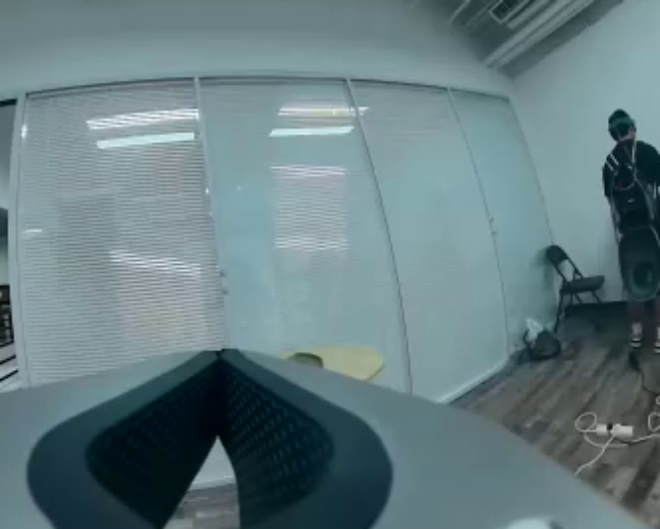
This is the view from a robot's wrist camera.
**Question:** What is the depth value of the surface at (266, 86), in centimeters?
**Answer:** 181.2 cm.

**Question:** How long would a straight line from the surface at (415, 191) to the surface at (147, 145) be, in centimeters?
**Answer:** 191.8 cm.

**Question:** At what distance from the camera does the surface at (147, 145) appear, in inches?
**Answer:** 55.8 in.

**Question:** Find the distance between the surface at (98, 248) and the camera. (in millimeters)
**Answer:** 1282 mm.

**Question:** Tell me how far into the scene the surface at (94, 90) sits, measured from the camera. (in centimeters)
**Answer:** 123.9 cm.

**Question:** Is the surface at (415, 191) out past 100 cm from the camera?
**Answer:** Yes.

